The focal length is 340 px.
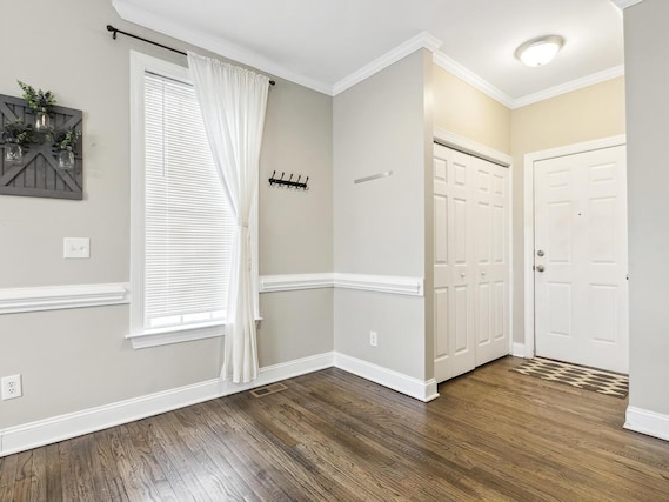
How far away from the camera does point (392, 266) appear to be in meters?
2.93

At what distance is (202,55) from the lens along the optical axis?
2.67 metres

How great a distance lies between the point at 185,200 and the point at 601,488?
9.94 ft

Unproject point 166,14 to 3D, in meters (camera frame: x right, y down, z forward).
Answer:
(-1.18, -1.66, 2.40)

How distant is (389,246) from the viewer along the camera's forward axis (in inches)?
116

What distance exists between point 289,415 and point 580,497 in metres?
1.68

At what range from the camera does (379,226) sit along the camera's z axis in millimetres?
3044

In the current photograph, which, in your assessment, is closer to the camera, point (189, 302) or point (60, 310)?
point (60, 310)

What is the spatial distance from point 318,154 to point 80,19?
6.48 ft

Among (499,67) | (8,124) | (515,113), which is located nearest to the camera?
(8,124)

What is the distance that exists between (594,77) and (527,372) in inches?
113

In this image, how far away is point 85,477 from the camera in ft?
5.76

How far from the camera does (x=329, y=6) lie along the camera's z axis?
7.64 ft

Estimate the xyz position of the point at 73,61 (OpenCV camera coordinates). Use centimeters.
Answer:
(-165, -119, 215)

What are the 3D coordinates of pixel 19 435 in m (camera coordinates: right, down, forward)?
(-1.83, 1.07, 1.97)

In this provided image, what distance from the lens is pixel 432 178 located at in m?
2.75

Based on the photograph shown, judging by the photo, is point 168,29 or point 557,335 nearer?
point 168,29

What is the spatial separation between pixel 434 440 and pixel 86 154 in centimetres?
284

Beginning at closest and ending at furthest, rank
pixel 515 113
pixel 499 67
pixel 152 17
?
pixel 152 17 < pixel 499 67 < pixel 515 113

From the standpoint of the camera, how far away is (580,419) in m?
2.34

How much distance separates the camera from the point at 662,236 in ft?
6.78

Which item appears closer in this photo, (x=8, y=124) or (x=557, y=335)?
(x=8, y=124)

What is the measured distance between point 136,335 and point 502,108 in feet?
13.3
